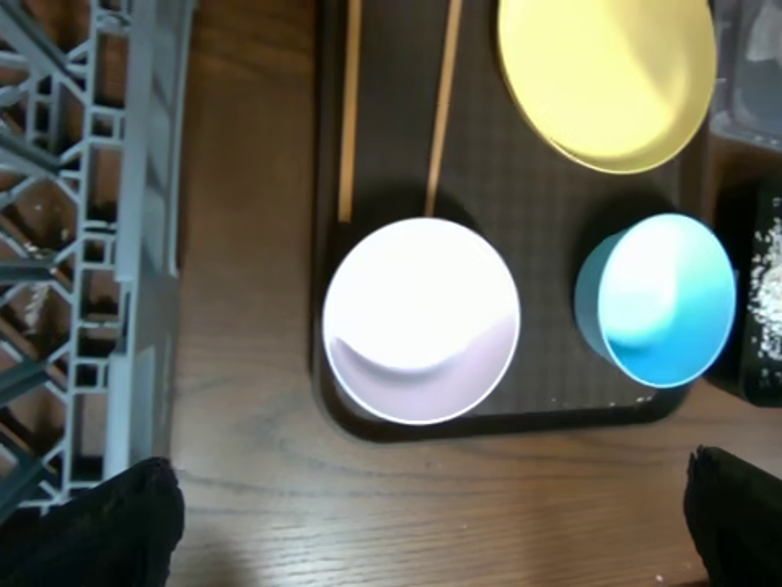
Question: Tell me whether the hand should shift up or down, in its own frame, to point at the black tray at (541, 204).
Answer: down

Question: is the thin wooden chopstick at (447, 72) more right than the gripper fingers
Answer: yes

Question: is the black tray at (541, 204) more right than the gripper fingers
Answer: yes

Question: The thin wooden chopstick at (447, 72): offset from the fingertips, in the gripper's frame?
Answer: 0.015 m right, 0.050 m up and 0.310 m forward

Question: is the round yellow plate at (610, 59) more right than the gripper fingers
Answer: yes

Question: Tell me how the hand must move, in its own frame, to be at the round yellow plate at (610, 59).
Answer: 0.138 m right, 0.057 m up and 0.359 m forward

